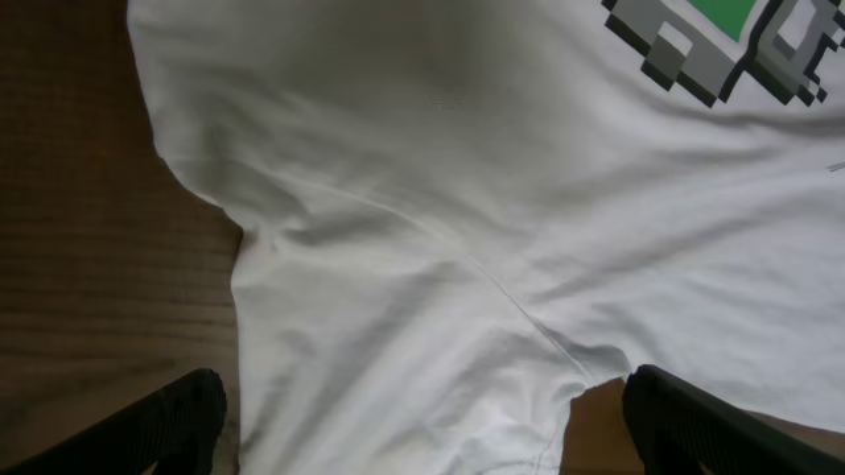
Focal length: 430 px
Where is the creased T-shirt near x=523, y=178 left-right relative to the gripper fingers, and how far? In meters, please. 0.044 meters right.
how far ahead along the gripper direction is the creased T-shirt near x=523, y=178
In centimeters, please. 11.3 centimeters.
